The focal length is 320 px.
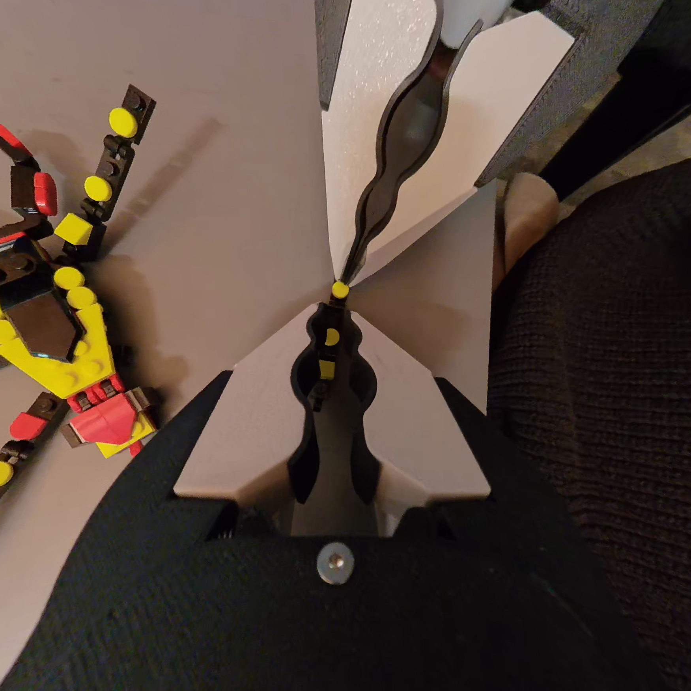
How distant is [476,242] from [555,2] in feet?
0.36

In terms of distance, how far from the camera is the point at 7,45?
0.13 metres

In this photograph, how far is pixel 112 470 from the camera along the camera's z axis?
11.8 centimetres

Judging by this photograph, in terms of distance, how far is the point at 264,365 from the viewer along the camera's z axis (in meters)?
0.10

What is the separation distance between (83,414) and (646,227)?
10.48 inches

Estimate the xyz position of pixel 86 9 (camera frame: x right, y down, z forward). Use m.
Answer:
(-0.120, -0.156, 0.146)

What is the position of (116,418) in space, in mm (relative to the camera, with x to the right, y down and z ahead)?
(-76, 24, 104)

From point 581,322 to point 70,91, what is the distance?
264mm

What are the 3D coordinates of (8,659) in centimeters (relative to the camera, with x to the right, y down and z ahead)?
(-11.0, 10.2, 10.1)

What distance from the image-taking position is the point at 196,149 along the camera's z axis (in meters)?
0.15

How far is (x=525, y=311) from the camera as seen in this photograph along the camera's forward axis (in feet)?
0.56

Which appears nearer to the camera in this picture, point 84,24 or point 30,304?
point 30,304

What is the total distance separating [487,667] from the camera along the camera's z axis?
4.1 centimetres

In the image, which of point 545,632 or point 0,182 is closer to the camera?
point 545,632

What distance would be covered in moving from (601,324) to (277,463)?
0.584ft

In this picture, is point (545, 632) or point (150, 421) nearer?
point (545, 632)

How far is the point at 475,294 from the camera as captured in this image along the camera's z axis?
0.591ft

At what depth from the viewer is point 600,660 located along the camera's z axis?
41 millimetres

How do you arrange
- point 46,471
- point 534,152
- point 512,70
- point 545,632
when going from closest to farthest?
point 545,632, point 512,70, point 46,471, point 534,152

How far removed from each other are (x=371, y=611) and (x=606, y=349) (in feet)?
0.56

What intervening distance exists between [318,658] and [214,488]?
3.5cm

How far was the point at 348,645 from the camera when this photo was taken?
4.2cm

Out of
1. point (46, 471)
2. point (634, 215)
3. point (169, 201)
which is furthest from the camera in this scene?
point (634, 215)
